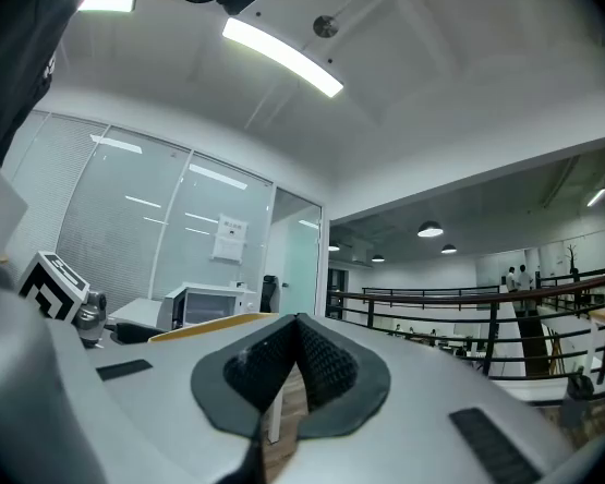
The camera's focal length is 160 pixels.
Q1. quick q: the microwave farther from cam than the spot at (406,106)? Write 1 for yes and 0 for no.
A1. 0

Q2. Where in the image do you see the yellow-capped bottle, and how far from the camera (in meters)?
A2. I don't see the yellow-capped bottle anywhere in the frame.

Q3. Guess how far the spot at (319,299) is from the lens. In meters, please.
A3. Approx. 2.31m

